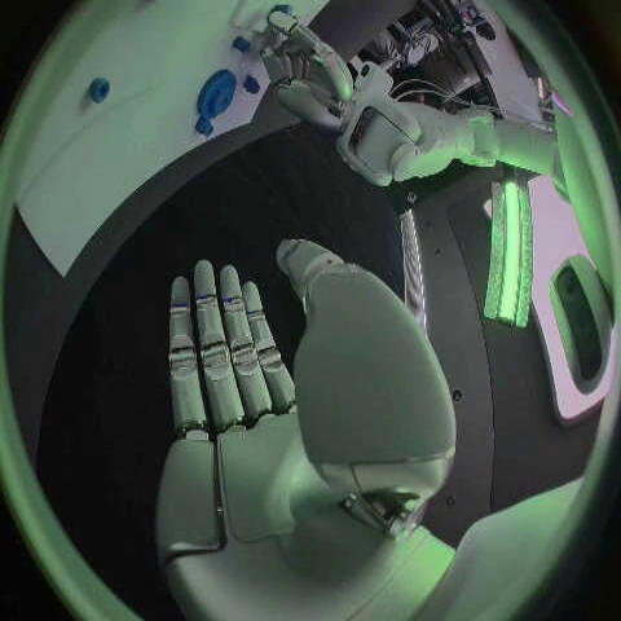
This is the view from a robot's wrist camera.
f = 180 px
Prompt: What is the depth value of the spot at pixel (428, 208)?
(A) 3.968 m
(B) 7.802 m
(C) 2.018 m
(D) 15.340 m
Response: C

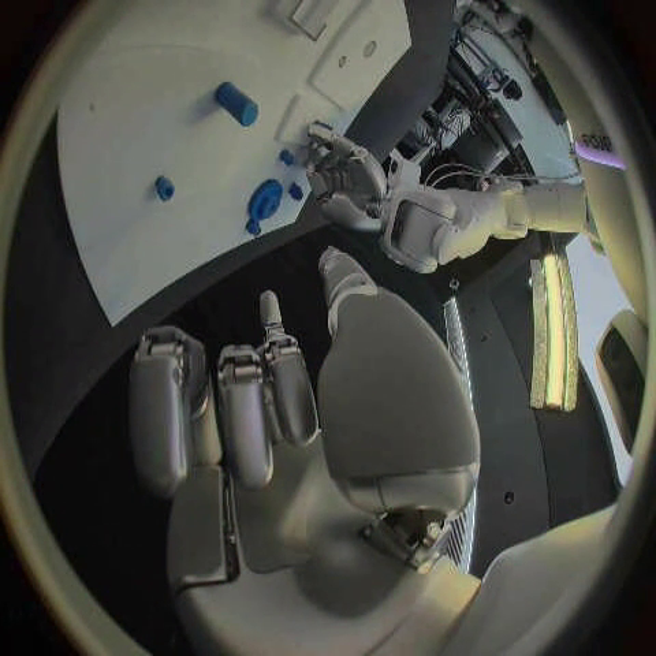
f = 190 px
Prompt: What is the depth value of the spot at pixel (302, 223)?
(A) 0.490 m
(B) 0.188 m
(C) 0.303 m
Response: A

